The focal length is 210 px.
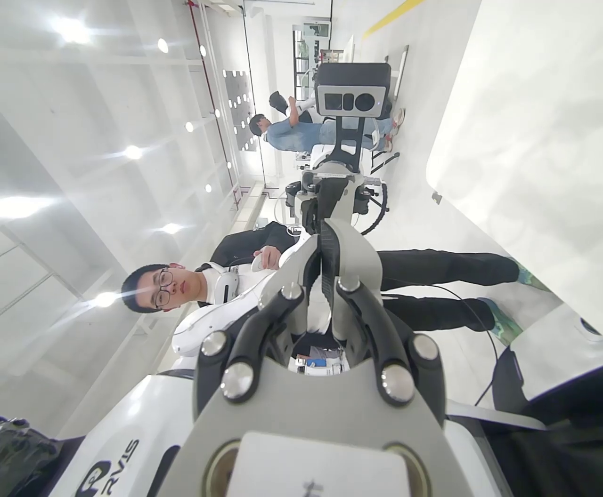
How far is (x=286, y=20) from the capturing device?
504.0 cm

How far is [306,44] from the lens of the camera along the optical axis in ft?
17.185

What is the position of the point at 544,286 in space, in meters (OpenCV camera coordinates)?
(0.877, 0.213, 0.821)

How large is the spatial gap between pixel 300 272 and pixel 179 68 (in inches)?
265.62

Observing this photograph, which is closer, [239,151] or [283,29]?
[283,29]

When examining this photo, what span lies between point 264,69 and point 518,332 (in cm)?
708.0

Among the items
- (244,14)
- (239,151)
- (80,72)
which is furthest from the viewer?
(239,151)

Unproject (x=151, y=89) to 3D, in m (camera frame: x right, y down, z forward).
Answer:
(-3.317, -2.817, 4.146)

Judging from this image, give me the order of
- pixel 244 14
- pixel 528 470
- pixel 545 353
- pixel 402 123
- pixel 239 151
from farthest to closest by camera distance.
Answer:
pixel 239 151
pixel 244 14
pixel 402 123
pixel 545 353
pixel 528 470

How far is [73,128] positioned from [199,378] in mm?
4866

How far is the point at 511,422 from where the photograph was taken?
1.577ft

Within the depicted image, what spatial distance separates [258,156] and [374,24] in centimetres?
457.3

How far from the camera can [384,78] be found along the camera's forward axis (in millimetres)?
199

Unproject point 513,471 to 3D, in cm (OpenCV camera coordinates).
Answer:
(44.8, 55.5, 47.9)

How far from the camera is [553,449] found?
1.470ft

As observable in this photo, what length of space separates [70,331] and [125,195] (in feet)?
7.245

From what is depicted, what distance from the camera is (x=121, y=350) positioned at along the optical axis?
11.889 ft

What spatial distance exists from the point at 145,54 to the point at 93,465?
19.903 ft

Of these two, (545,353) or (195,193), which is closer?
(545,353)

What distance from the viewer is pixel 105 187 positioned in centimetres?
343.4

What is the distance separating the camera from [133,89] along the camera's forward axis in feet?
12.508

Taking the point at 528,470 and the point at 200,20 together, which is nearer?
the point at 528,470

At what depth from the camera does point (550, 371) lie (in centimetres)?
51.8
